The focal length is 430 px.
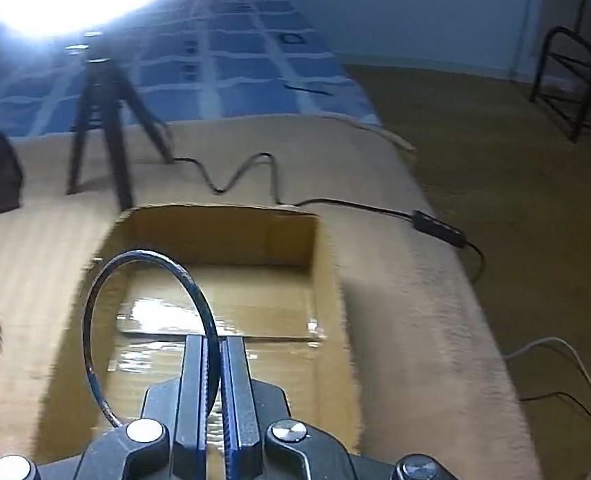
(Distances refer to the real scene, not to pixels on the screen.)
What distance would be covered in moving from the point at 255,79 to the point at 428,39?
4.302 feet

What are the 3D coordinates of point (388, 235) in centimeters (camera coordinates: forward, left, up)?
(43.9, -9.8, 0.5)

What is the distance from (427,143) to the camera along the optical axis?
4.224 ft

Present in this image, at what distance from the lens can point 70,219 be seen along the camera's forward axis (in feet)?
1.362

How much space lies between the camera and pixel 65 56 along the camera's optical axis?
830mm

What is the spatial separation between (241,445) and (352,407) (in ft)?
0.563

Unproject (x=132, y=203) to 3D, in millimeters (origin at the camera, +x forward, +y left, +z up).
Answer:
(402, 163, 37)

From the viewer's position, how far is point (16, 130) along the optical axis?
0.571m

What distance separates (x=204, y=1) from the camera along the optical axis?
3.296 feet

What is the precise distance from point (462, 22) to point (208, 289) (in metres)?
1.845

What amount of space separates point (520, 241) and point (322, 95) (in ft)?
2.161

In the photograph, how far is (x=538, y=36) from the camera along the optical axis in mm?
1680

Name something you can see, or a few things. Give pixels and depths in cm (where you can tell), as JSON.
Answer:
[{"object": "thin dark bangle", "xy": [134, 281]}, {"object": "black tripod", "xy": [114, 139], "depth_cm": 37.2}, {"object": "open cardboard box", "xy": [331, 281], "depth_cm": 30.8}]

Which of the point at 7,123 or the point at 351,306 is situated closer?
the point at 351,306

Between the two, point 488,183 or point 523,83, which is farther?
point 523,83

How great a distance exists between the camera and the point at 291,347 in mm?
322

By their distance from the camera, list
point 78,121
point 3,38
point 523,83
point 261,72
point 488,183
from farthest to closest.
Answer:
1. point 523,83
2. point 488,183
3. point 3,38
4. point 261,72
5. point 78,121

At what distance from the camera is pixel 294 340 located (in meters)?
0.326
